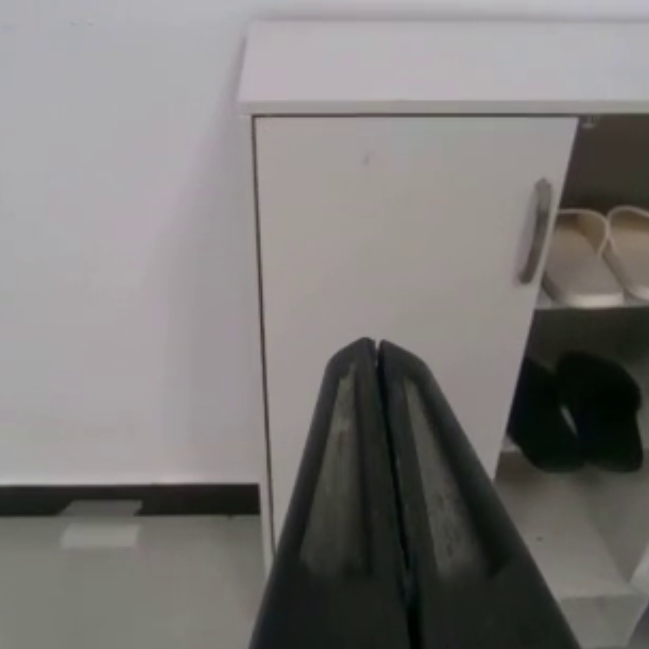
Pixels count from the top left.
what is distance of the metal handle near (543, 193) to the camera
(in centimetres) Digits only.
51.8
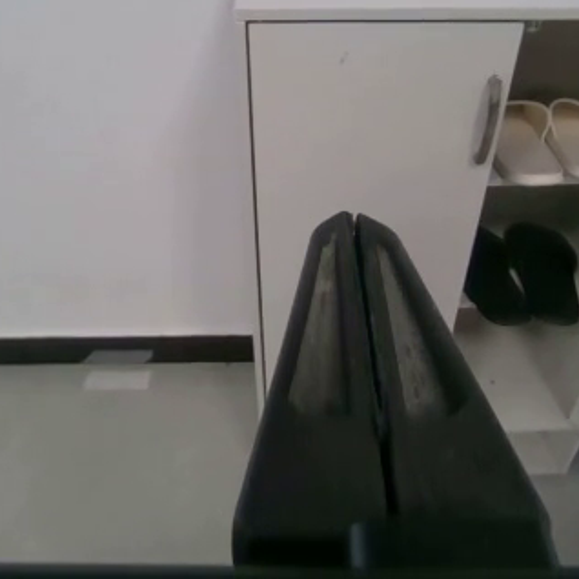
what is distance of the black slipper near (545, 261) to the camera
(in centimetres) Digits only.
84.5
